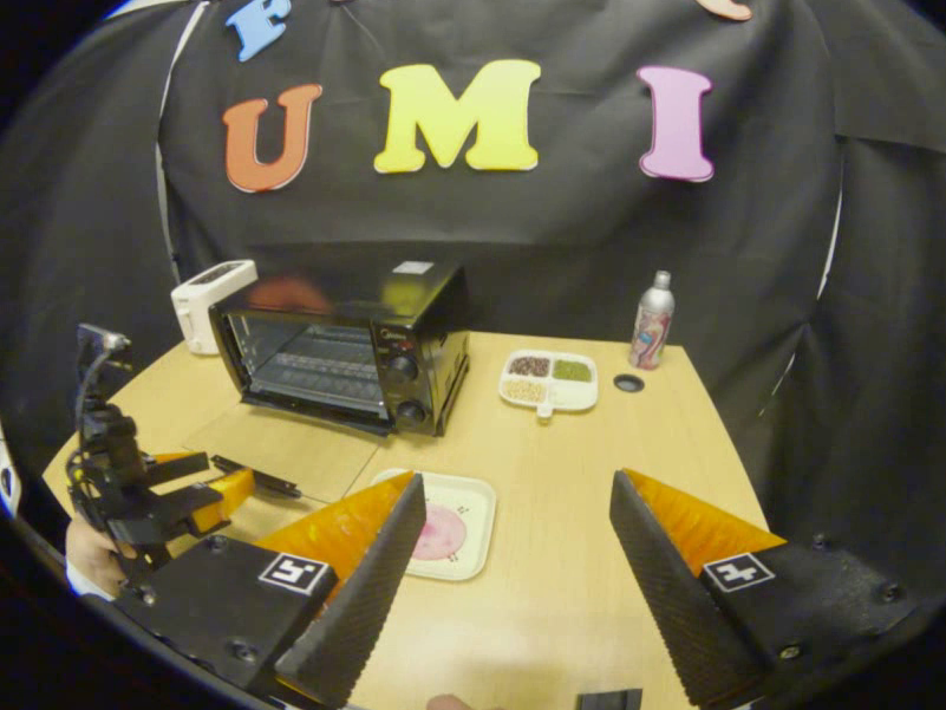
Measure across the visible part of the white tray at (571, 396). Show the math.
Physical size ≈ 16.4 cm
Opposite edges: (500, 379), (598, 391)
Apparent size = √((598 - 500)² + (391 - 379)²) = 99 px
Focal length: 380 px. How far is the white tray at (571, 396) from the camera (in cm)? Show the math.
Depth = focal length × physical size / apparent size = 380 × 16.4 / 99 = 62.9 cm
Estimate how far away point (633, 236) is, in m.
0.758
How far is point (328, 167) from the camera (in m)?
0.727
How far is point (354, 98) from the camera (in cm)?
64.4
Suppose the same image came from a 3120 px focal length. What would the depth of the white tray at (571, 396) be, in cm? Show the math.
Depth = focal length × physical size / apparent size = 3120 × 16.4 / 99 = 516.8 cm
